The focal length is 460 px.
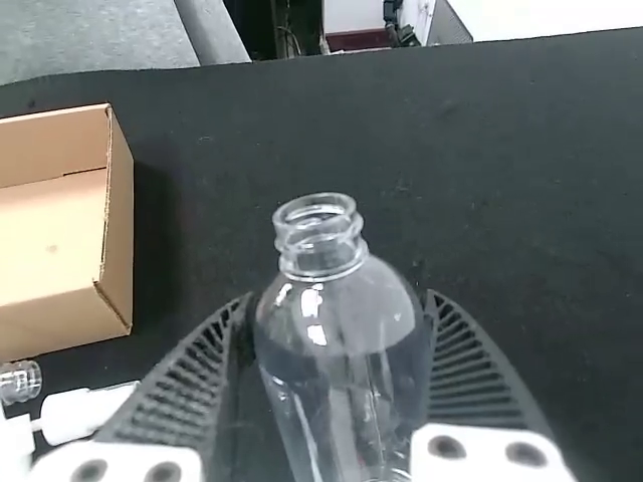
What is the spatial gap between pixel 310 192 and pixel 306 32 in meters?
1.377

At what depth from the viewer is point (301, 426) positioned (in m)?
0.116

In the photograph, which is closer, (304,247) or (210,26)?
(304,247)

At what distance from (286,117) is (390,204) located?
0.119 meters

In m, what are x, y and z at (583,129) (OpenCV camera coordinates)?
(0.195, -0.077, 0.333)

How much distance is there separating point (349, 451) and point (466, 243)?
0.626 ft

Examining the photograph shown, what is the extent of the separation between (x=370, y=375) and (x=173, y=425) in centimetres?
4.5

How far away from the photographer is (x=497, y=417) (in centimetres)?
8.3

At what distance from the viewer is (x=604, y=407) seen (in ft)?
0.712

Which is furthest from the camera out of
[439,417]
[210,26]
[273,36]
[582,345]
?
[273,36]

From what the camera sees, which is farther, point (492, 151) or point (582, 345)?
point (492, 151)

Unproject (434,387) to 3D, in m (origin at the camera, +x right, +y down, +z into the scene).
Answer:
(0.024, 0.031, 0.092)

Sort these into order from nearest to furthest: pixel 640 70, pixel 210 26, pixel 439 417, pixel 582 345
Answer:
1. pixel 439 417
2. pixel 582 345
3. pixel 640 70
4. pixel 210 26

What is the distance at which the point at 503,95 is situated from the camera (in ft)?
1.186

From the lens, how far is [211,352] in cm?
10.4

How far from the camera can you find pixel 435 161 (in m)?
0.323

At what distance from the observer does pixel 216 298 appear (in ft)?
0.869

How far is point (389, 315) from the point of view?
110 mm

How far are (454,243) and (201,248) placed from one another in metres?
0.158

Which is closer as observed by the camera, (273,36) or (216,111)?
(216,111)

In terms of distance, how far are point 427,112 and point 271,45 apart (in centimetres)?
125.1

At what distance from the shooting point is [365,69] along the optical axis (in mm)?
394

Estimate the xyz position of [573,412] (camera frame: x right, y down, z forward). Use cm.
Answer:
(12.2, 8.4, 21.7)
